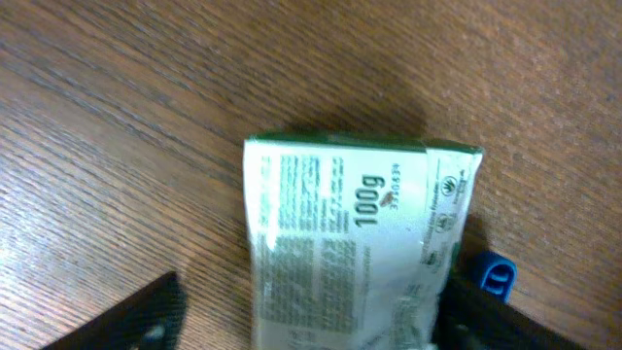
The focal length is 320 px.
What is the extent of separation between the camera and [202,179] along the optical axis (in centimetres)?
9.7

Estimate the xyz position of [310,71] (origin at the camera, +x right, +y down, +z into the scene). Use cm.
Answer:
(0.0, -3.2, 9.6)

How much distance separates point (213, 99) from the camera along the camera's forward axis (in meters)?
0.095

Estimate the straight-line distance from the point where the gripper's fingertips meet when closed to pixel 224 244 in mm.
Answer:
29

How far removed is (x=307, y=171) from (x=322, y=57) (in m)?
0.046

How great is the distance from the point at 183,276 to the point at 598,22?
0.510 ft

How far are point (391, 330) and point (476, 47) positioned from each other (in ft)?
0.287

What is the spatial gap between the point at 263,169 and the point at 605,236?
122 millimetres

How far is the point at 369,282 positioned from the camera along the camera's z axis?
0.070 meters

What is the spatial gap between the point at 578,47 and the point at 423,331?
0.334 feet

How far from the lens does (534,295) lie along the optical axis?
10.9 cm

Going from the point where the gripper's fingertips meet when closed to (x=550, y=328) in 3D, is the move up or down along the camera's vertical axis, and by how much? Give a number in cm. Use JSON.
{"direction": "down", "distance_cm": 2.0}

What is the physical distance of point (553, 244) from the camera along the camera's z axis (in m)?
0.108

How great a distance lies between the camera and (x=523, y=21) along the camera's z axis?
9.9 centimetres

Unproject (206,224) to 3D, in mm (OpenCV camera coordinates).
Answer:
(-33, 15, 98)

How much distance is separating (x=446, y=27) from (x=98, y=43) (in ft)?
0.343

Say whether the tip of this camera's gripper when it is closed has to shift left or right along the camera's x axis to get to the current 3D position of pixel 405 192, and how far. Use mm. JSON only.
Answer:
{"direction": "right", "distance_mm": 21}

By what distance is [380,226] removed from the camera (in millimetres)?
68

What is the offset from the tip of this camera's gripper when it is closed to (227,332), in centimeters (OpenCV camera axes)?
(-2.6, 1.7, 0.7)

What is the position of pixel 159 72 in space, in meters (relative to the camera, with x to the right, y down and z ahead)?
(-0.045, -0.031, 0.093)

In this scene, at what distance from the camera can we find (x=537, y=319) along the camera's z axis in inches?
4.33

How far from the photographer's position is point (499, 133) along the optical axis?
10.2cm
